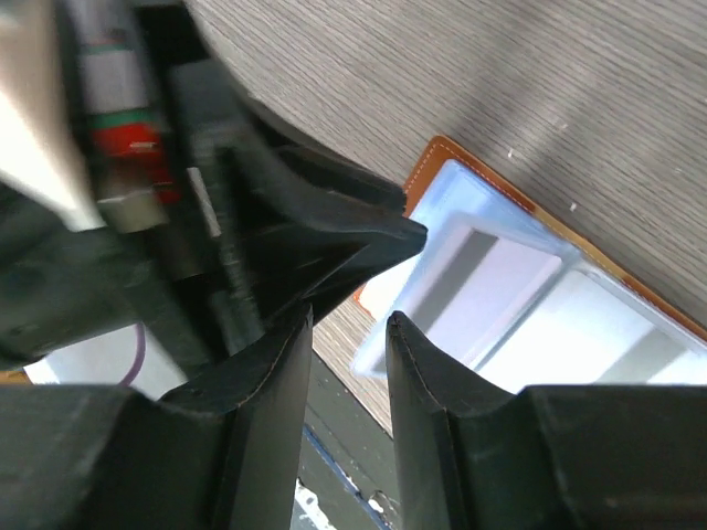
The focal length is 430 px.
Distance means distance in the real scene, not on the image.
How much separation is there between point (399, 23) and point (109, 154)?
166 millimetres

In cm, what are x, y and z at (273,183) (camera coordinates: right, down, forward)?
(-1.9, -1.9, 10.0)

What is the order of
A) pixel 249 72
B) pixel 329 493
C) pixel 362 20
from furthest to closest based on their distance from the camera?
pixel 329 493 > pixel 249 72 > pixel 362 20

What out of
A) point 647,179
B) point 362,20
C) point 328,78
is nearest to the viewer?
point 647,179

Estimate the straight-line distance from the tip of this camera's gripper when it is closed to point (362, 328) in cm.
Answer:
11.1

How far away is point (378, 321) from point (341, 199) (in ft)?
0.410

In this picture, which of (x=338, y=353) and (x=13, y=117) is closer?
(x=13, y=117)

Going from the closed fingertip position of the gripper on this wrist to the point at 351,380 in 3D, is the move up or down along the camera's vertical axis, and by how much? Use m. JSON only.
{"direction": "down", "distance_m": 0.056}

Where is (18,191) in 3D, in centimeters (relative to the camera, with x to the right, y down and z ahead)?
(-6.8, -1.5, 8.6)

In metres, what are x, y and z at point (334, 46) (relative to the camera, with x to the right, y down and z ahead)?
(-0.011, -0.114, 0.225)

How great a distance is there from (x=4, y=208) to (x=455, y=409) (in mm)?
94

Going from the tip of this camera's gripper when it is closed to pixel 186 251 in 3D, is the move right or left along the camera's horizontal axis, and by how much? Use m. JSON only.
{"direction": "left", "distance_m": 0.037}

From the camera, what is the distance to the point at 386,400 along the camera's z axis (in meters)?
0.261

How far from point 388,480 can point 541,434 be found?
272mm

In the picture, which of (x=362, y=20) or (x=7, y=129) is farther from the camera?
(x=362, y=20)

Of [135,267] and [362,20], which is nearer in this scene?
[135,267]

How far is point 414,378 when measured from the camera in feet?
0.282

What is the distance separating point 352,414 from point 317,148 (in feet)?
0.628

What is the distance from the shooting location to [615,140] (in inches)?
6.32

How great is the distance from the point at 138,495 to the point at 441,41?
0.665ft

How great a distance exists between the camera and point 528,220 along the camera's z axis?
0.183 meters

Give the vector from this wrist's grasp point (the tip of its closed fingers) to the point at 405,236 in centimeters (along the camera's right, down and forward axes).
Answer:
(2.2, -2.8, 1.4)

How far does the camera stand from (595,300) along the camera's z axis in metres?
0.172

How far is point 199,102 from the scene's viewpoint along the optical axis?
85 millimetres

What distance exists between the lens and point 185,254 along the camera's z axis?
0.333ft

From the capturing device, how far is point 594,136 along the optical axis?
164 millimetres

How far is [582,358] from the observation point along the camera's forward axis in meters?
0.179
